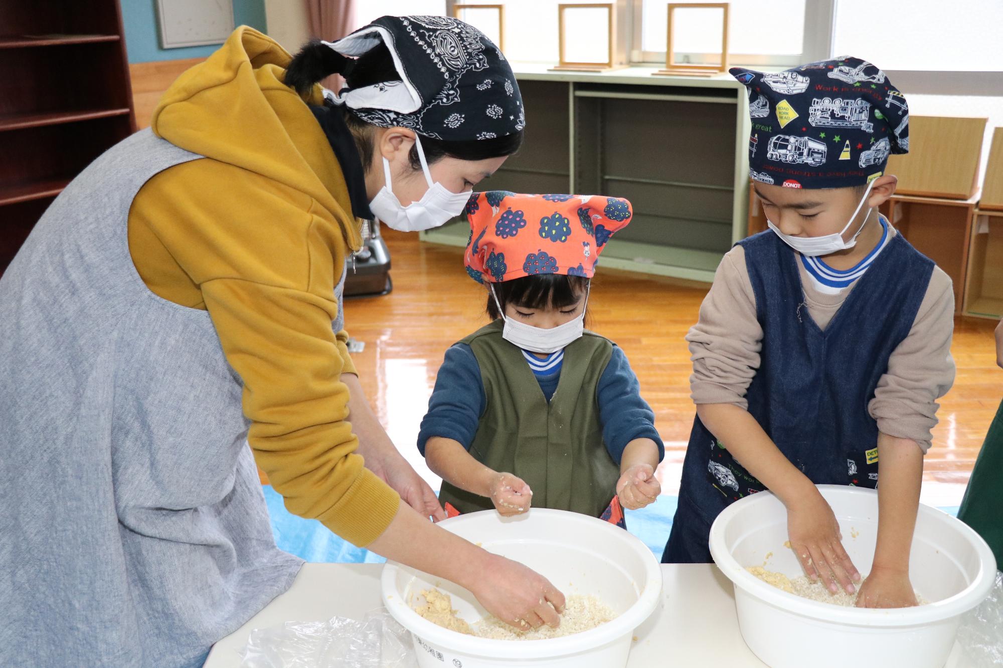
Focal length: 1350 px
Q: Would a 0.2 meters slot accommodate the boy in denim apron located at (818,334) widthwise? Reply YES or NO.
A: NO
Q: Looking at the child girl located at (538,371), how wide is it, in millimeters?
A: 325 millimeters
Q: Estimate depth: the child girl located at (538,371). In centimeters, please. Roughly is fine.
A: 228 centimeters
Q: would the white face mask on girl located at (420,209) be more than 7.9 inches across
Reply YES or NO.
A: NO
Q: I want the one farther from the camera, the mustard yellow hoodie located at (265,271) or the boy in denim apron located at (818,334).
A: the boy in denim apron
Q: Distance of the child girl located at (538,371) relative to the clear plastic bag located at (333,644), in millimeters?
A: 678 millimeters
